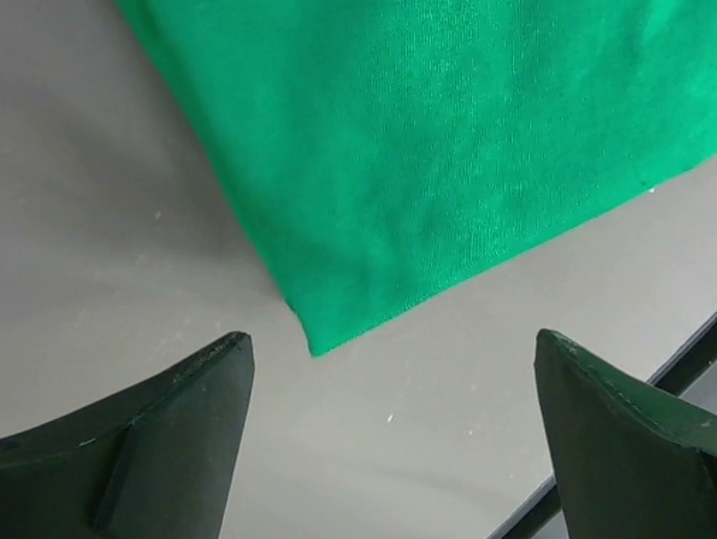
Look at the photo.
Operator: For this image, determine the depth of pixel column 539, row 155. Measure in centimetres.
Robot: Maybe 15.0cm.
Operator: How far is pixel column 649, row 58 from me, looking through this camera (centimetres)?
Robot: The camera is 14.5cm from pixel column 649, row 58.
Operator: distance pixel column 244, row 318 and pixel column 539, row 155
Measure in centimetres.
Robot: Just about 10.5cm.
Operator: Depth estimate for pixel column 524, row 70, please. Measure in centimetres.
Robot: I'd estimate 13.6cm.
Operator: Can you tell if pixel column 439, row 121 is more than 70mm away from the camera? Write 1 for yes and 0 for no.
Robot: 1
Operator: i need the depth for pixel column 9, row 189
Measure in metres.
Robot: Approximately 0.139m.
